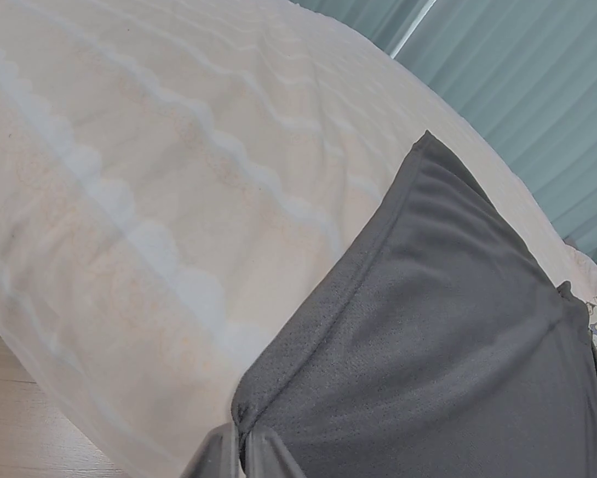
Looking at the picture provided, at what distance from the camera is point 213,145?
5.95 inches

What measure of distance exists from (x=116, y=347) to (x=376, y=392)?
0.109m

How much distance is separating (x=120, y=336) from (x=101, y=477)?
1.435ft

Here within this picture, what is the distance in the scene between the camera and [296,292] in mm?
120

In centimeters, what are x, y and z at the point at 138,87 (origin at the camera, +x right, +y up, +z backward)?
(-9.5, 10.0, -15.3)

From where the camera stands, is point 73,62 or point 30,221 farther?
point 73,62

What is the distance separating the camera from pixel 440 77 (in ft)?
4.545

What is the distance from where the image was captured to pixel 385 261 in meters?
0.159

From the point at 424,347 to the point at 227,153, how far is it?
5.82 inches

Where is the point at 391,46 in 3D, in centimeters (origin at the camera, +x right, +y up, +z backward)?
(52.5, 102.9, -139.9)

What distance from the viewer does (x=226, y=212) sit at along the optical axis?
12.8cm

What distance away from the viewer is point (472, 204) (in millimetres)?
290

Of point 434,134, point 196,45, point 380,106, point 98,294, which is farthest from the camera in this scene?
point 434,134

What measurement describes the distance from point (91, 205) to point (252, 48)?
0.272 m

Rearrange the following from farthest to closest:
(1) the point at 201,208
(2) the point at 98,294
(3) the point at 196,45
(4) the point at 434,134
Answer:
1. (4) the point at 434,134
2. (3) the point at 196,45
3. (1) the point at 201,208
4. (2) the point at 98,294

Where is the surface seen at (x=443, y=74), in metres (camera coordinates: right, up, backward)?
(0.782, 0.868, -1.370)

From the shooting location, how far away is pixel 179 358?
87 millimetres

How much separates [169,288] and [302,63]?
1.074 ft

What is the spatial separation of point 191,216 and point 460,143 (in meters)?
0.685

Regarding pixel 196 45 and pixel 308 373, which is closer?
pixel 308 373

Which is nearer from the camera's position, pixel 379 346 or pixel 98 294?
pixel 98 294

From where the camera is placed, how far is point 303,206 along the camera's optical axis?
0.514ft

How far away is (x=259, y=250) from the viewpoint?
12.4cm
